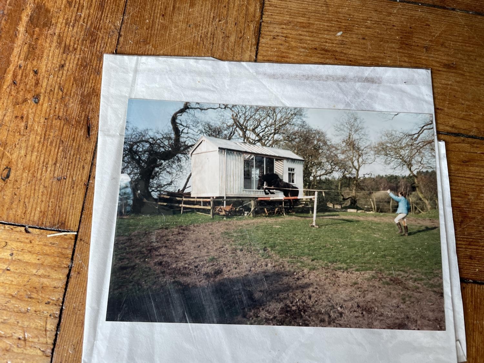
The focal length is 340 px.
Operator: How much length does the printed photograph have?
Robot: 5.9 inches
